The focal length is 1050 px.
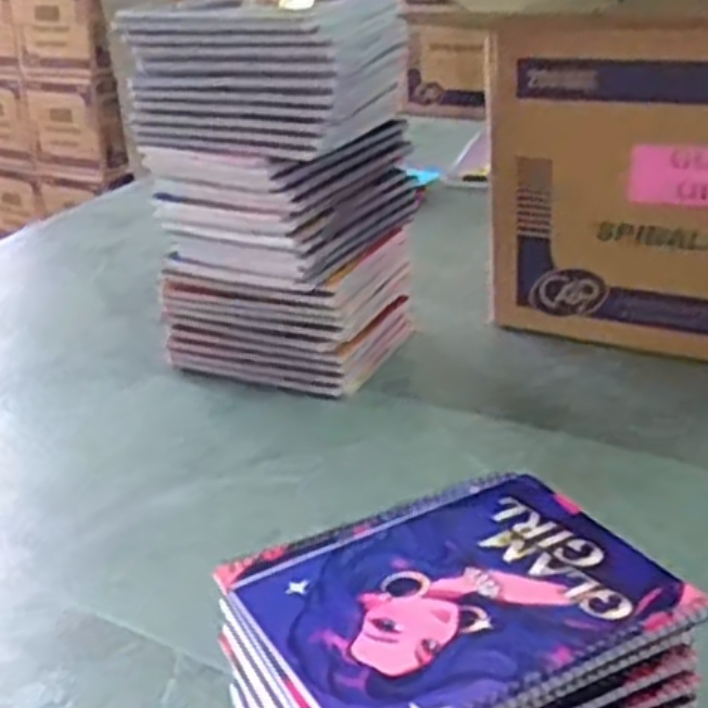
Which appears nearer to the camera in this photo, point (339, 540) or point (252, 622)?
point (252, 622)

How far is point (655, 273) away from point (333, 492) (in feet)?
1.241

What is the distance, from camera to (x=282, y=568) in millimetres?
566

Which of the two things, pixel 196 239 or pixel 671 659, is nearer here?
pixel 671 659

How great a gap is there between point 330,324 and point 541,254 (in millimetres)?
229

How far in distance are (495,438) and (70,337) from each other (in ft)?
1.731

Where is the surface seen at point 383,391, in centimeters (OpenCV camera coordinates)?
(2.8, 3.5, 99.0)

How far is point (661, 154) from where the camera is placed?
0.919 meters

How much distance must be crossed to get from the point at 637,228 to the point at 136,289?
564mm

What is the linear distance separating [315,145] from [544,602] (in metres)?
0.481

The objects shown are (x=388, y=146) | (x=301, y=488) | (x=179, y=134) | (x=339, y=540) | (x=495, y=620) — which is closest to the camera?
(x=495, y=620)

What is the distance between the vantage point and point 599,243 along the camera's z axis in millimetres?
999

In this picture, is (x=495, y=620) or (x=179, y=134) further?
(x=179, y=134)

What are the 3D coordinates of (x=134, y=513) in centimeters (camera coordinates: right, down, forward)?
(-17.8, 13.0, 84.5)

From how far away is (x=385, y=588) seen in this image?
0.550 m

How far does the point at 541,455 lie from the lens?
85.8 centimetres

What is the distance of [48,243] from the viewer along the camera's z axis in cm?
148.1

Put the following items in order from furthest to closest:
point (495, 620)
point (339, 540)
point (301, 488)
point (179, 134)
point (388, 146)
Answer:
point (388, 146) → point (179, 134) → point (301, 488) → point (339, 540) → point (495, 620)

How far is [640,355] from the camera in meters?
1.015

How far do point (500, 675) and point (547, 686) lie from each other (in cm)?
2.2

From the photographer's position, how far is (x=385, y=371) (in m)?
1.001

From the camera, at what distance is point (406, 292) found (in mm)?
1089

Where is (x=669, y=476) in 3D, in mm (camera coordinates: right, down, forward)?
(247, 96, 837)
